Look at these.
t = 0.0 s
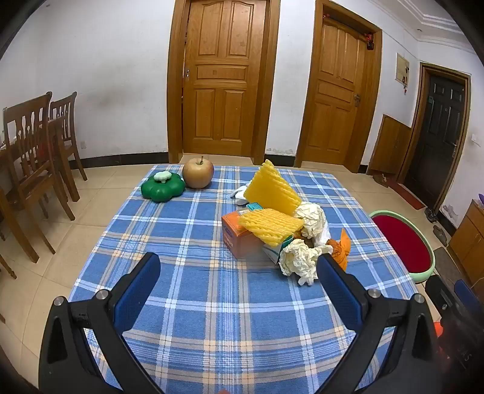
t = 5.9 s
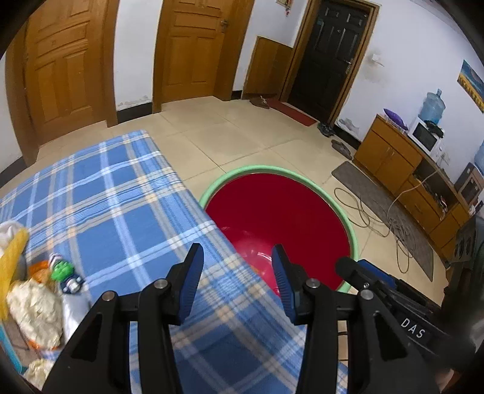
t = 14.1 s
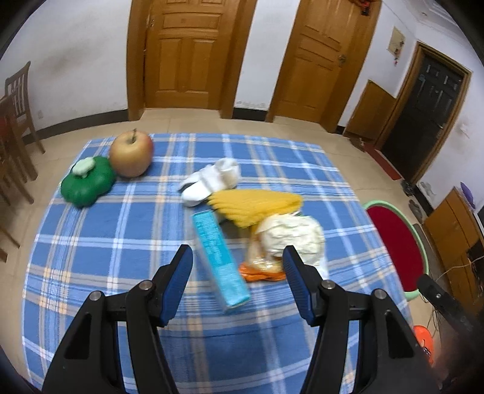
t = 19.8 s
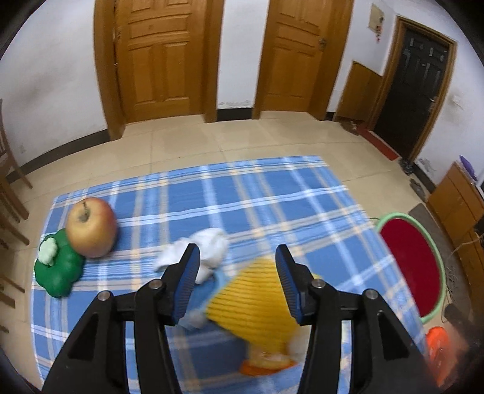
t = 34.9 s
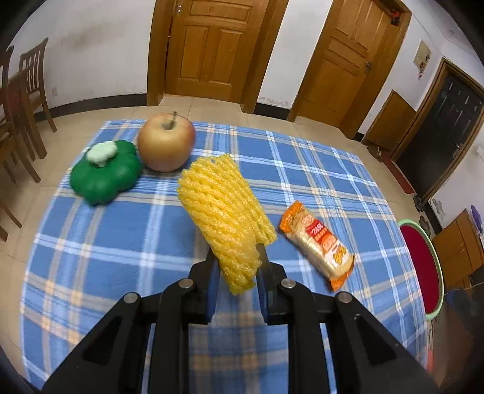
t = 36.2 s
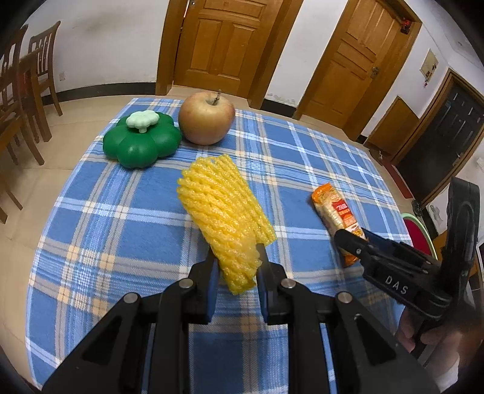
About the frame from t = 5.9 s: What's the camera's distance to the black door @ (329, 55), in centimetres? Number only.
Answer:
168
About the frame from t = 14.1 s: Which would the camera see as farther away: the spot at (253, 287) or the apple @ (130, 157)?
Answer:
apple @ (130, 157)
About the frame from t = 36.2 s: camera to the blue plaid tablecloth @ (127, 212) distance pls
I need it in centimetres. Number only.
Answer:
14
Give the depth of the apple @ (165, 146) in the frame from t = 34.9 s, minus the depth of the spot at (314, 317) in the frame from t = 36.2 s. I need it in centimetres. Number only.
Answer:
12
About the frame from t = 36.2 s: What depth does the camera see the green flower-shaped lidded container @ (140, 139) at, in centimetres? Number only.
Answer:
17
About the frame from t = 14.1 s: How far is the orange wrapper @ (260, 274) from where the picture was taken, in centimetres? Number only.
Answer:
17
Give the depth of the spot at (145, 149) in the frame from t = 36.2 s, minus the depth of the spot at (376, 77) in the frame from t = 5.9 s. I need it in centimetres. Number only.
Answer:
-116
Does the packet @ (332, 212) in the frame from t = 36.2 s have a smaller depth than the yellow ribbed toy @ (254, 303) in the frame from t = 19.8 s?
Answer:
No.
